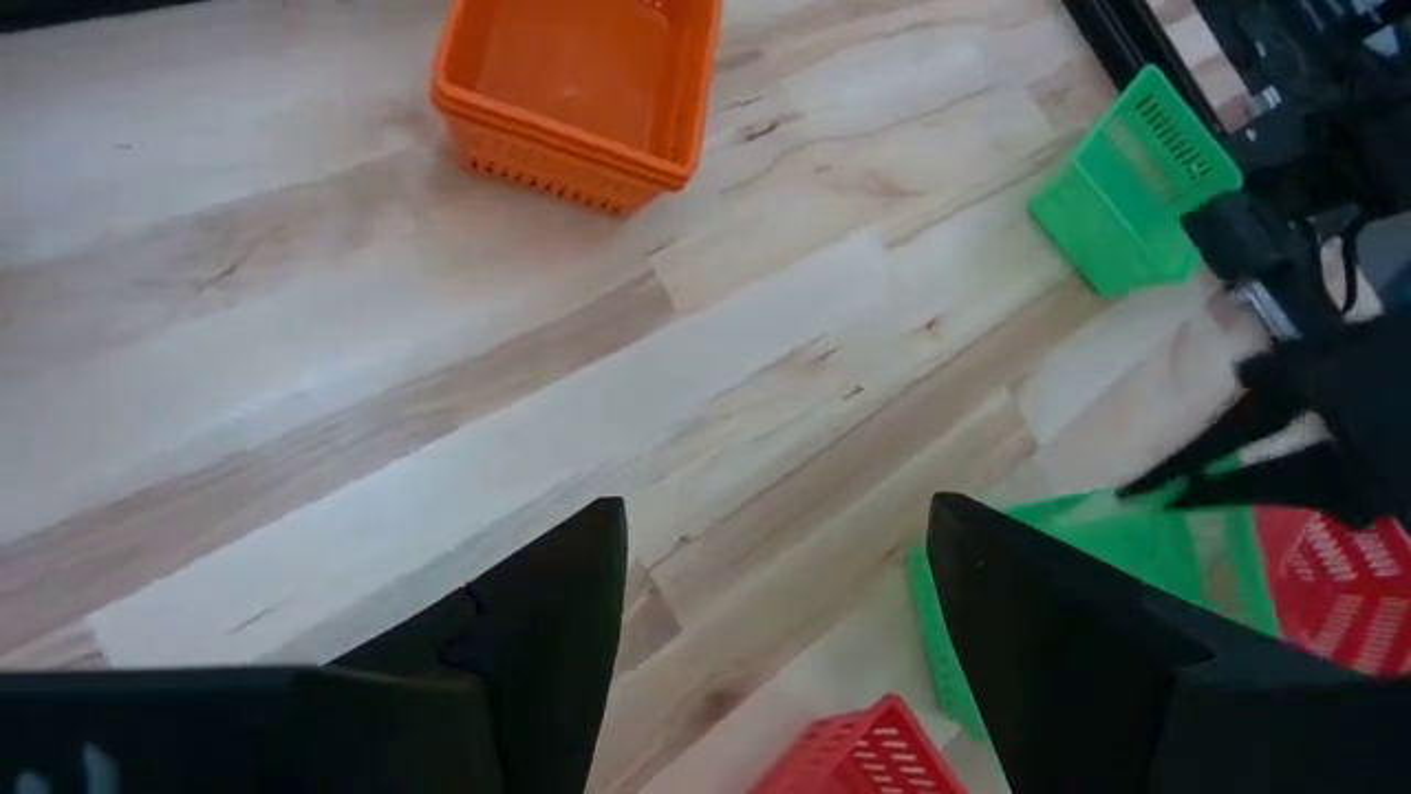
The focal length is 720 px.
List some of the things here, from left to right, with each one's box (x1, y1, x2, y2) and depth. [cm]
orange plastic basket: [432, 0, 721, 214]; 37.6 cm
green plastic basket: [1030, 66, 1243, 298]; 54.7 cm
red plastic basket: [1257, 507, 1411, 675]; 52.0 cm

